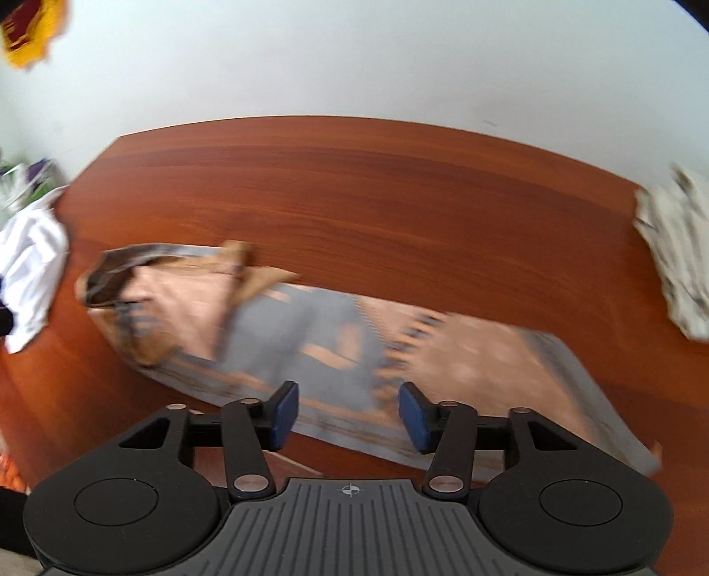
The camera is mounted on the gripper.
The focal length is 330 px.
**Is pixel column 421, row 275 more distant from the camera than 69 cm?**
no

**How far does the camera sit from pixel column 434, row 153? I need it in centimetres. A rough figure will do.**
Around 42 cm.

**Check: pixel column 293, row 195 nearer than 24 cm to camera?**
no

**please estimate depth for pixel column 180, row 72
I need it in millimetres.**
506 mm, roughly.

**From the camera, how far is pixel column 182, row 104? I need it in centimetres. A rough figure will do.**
Around 58 cm.

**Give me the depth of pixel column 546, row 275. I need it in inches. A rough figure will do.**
The camera is 12 in from pixel column 546, row 275.

